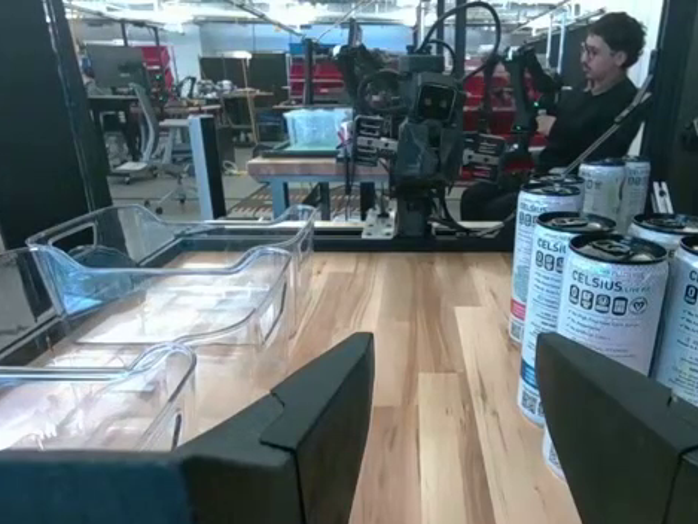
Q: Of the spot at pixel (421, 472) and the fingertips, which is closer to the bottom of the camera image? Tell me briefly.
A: The spot at pixel (421, 472) is nearer the bottom of the camera image than the fingertips.
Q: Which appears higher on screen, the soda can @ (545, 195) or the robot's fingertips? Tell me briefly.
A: In the photo, the soda can @ (545, 195) appears higher than the robot's fingertips.
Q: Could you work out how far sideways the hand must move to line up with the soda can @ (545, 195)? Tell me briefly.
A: Best guess: 100 millimetres right.
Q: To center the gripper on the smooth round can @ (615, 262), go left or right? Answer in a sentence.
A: For the smooth round can @ (615, 262), it's right.
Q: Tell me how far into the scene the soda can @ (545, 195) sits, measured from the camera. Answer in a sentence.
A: It's about 424 millimetres away.
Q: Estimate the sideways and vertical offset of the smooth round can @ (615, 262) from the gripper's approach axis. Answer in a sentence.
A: The gripper should go 93 millimetres right and 26 millimetres down.
